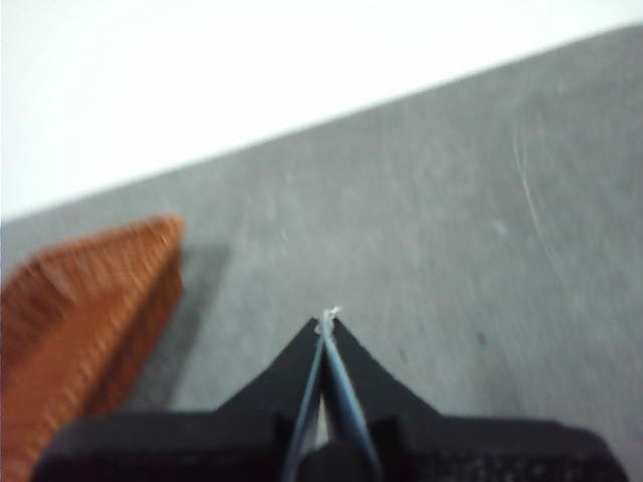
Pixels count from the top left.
**Say whether the arm needs to shift left or right to align with the brown wicker basket at <87, 306>.**
left

**how far forward along the gripper's pointing direction is the brown wicker basket at <87, 306> relative to the finger tips**
31.1 cm

